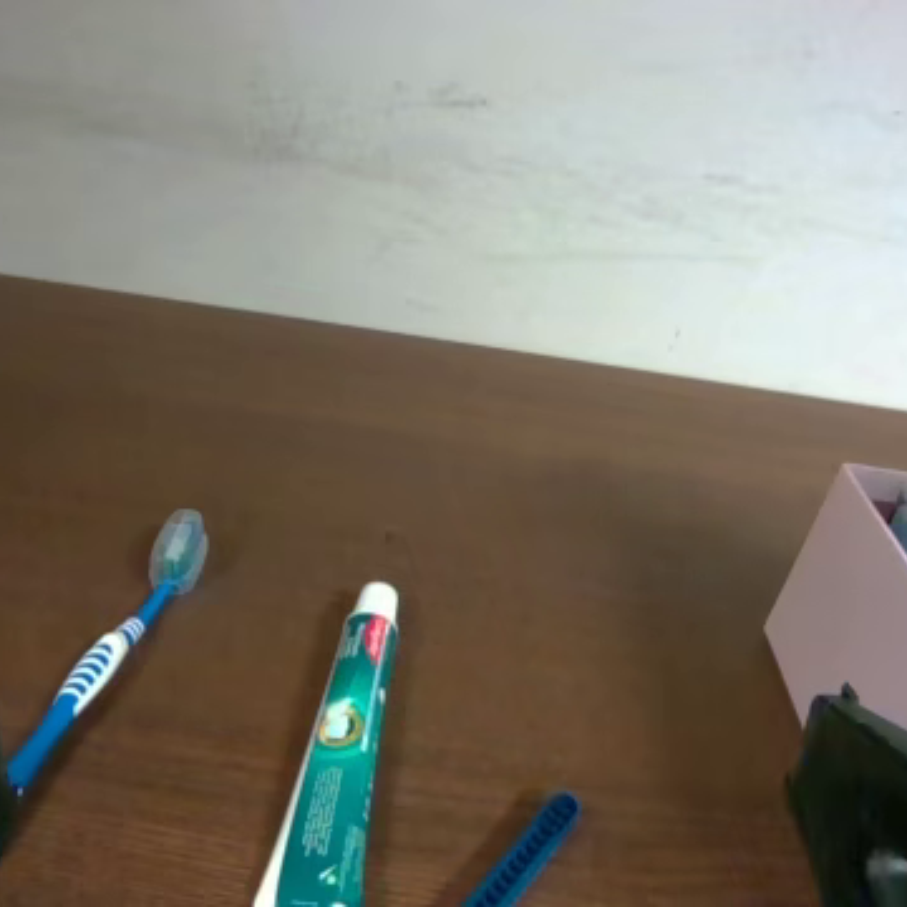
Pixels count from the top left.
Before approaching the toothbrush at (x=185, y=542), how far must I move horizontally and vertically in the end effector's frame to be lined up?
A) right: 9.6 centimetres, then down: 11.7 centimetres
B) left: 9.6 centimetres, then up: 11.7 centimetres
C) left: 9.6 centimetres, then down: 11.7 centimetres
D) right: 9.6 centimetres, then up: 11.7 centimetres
C
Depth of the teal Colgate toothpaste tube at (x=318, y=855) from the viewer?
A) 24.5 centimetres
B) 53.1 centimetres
A
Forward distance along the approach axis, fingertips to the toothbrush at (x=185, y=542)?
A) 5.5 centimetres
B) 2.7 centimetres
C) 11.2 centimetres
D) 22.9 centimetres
D
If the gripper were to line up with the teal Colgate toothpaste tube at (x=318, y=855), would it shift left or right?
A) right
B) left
B
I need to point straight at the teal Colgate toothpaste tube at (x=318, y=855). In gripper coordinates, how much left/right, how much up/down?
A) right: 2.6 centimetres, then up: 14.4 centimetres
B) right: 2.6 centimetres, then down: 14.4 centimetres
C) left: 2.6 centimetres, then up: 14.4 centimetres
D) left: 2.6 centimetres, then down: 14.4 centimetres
D
